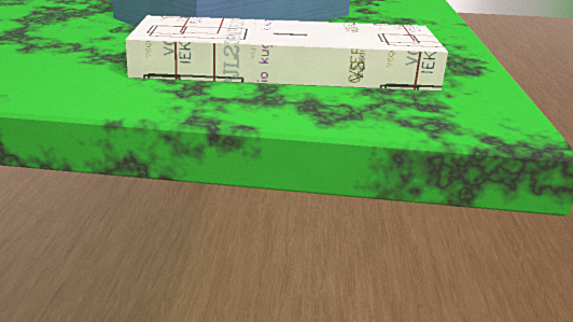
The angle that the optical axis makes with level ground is 27°.
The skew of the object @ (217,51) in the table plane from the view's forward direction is 88°.
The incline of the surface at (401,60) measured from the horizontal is 90°.
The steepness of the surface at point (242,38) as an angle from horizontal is 1°.
